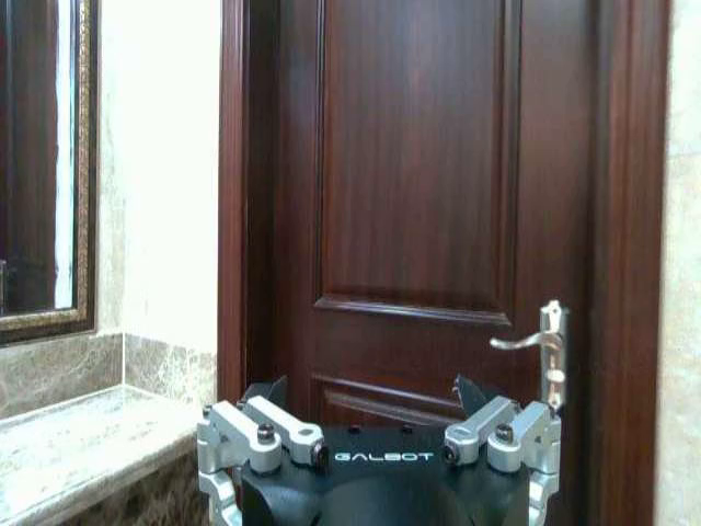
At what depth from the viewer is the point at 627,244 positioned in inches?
19.29

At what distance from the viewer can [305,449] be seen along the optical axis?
130 mm

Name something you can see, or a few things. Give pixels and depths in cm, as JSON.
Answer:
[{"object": "door", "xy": [416, 164], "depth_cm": 74.0}]

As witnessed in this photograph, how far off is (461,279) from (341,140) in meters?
0.356

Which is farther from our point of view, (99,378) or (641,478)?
(99,378)

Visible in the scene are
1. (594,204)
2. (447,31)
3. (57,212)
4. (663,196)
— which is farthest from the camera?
(57,212)

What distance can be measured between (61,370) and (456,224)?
0.956 metres

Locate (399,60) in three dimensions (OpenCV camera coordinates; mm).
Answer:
(93, -327, 757)

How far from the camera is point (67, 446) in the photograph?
68.8 cm

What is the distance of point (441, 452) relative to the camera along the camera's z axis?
136 mm

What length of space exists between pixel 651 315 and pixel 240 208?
74.4 centimetres

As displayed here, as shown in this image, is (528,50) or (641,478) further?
(528,50)

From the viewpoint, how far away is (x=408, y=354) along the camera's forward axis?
74.9 centimetres

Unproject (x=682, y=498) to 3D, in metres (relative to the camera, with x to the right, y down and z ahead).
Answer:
(0.436, 0.232, 0.477)

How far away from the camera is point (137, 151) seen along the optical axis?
998 millimetres

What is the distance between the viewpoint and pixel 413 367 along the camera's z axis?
2.442 ft

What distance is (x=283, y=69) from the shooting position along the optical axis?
2.907 feet

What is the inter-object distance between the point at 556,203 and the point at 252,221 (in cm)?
62.5
